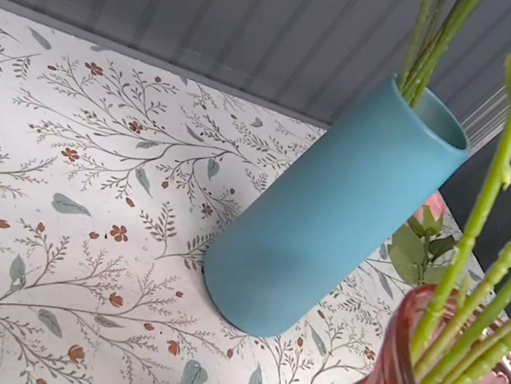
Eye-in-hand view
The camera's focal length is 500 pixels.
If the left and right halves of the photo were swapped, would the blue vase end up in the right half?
No.
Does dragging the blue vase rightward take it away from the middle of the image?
Yes.
